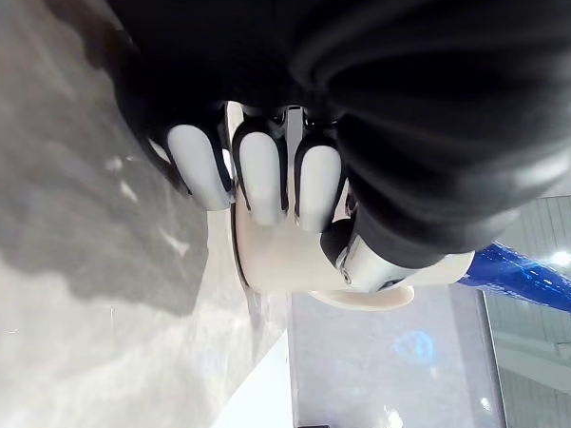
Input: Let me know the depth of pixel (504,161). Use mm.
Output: 44 millimeters or so.
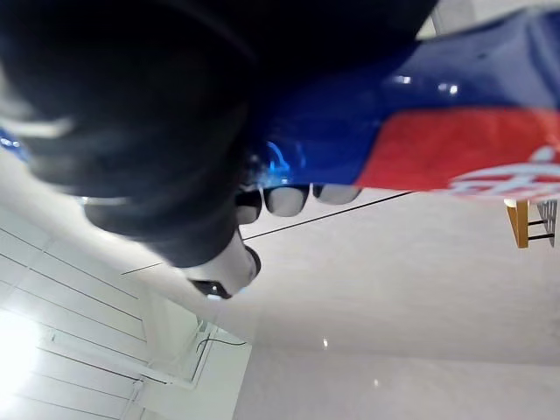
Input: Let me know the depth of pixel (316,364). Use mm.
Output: 1633 millimeters or so.
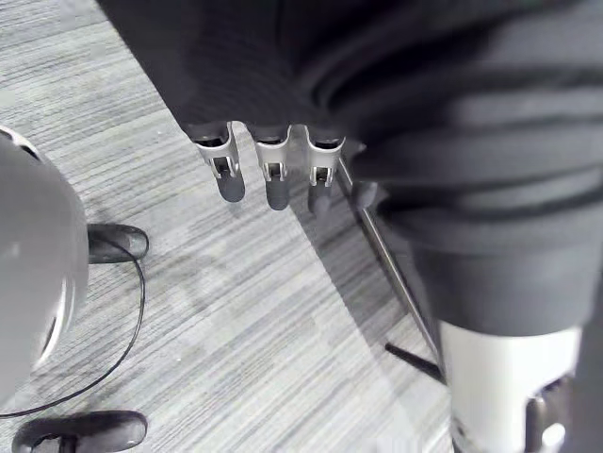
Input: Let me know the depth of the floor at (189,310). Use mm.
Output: 549 millimeters or so.
